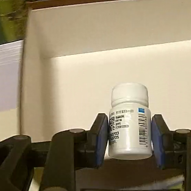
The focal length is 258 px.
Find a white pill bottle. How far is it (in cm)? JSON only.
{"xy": [129, 122], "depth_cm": 13.3}
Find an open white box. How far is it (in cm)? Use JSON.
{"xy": [137, 31], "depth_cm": 43.7}
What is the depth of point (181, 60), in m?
0.452
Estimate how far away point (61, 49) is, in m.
0.425
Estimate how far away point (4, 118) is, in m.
0.344
